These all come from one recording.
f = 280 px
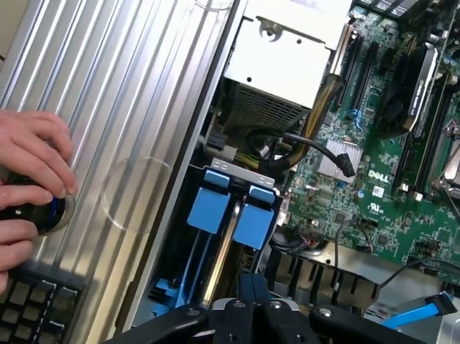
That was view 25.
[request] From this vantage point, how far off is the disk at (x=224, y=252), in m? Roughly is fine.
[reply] about 0.19 m
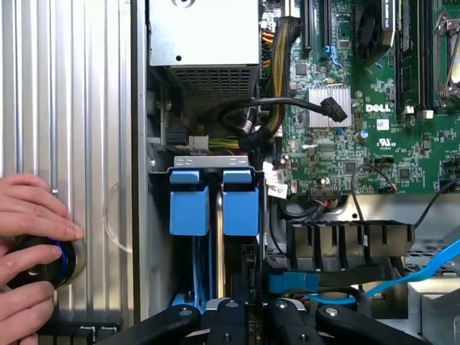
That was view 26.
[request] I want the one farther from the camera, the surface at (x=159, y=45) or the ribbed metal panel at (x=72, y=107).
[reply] the ribbed metal panel at (x=72, y=107)
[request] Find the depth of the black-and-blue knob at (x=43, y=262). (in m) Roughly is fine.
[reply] about 0.28 m
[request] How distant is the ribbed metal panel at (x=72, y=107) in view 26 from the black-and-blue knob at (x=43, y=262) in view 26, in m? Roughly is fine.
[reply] about 0.18 m
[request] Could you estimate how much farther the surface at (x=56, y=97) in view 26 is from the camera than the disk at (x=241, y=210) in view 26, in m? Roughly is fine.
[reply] about 0.17 m
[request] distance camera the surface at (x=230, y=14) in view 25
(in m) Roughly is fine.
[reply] about 0.18 m
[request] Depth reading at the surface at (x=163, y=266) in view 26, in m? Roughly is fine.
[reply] about 0.21 m
